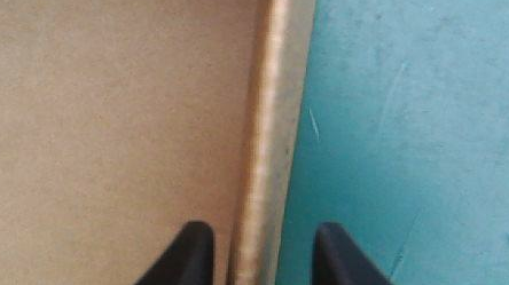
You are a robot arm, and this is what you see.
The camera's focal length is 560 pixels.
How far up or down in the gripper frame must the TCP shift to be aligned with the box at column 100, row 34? Up: 1.1 inches
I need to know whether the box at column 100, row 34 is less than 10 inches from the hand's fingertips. Yes
